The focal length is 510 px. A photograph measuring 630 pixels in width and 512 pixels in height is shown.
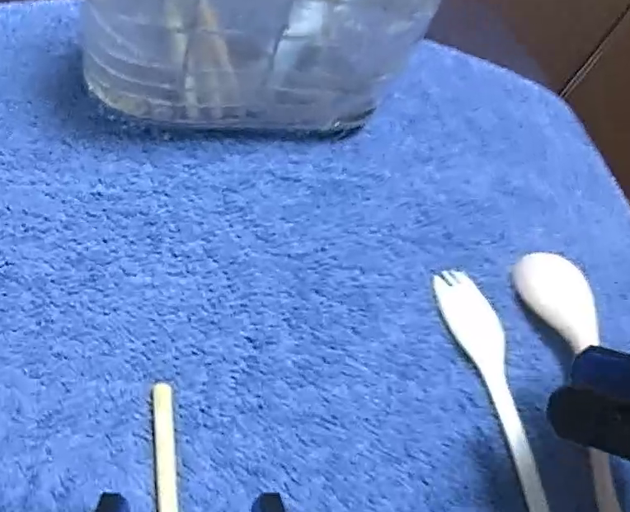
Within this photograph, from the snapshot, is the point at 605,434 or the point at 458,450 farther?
the point at 458,450

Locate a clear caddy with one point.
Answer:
[249, 26]

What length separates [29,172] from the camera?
0.17m

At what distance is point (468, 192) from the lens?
0.26m

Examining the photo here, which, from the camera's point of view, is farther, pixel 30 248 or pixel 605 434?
pixel 30 248

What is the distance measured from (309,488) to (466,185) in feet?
0.60

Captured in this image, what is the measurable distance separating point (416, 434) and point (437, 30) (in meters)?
0.30

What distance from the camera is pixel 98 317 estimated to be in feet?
0.50

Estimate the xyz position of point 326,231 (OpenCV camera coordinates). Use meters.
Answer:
(0.005, -0.010, 0.208)

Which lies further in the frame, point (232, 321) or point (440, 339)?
point (440, 339)

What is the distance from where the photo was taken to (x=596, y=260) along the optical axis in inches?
11.39

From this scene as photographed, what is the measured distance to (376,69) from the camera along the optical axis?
0.695 ft

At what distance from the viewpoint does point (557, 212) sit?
0.29 meters

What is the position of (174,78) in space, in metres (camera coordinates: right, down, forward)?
(-0.050, -0.071, 0.184)

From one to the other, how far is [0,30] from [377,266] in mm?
228

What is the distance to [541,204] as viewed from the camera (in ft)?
0.95

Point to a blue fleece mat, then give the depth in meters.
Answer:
[51, 249], 0.159 meters

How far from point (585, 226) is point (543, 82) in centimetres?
17.8

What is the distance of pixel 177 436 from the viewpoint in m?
0.14
